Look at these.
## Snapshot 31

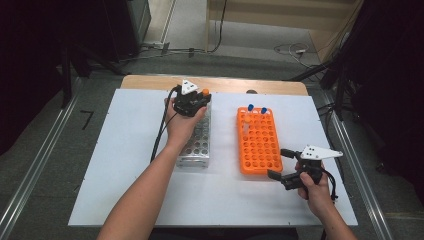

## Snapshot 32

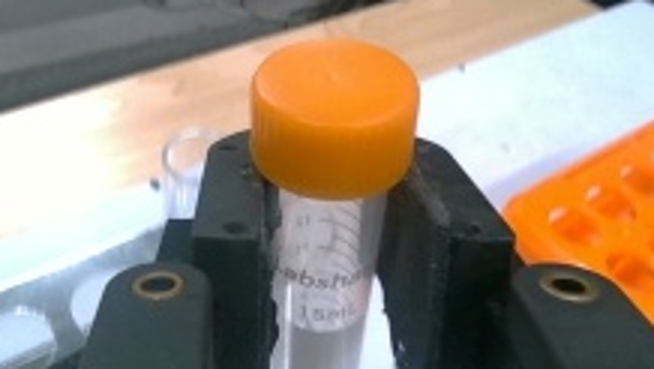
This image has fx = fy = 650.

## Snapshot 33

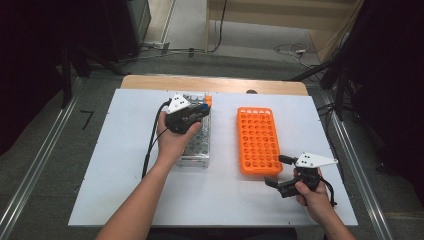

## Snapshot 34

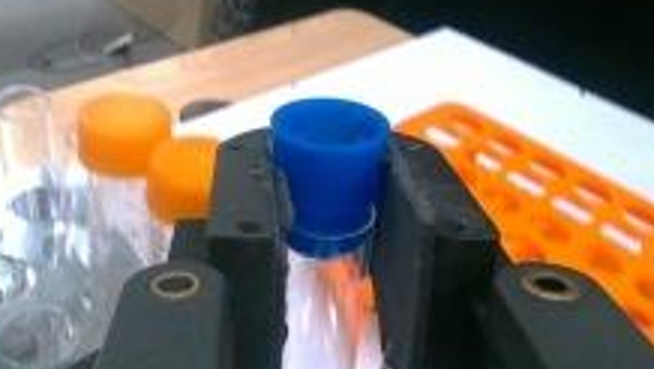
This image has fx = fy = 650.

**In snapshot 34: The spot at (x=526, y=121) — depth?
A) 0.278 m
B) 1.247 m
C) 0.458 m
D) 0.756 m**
C)

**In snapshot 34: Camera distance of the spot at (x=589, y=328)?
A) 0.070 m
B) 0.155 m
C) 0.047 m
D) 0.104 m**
A)

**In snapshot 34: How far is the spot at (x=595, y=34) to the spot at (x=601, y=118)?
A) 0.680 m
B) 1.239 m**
A)

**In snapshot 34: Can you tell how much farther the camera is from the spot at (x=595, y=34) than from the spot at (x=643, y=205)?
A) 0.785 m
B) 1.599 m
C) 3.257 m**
A)

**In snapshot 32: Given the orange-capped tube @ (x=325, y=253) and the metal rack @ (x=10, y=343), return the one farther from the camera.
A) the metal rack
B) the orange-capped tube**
A)

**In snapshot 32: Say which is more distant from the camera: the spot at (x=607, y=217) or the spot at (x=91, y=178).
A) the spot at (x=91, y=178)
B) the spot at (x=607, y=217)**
A)

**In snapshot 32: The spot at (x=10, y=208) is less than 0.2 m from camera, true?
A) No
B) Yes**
A)

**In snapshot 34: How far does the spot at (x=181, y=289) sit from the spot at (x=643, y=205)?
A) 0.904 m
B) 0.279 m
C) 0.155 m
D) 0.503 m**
B)

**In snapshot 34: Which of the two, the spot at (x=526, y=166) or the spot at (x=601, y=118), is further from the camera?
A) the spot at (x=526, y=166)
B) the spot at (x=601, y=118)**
B)

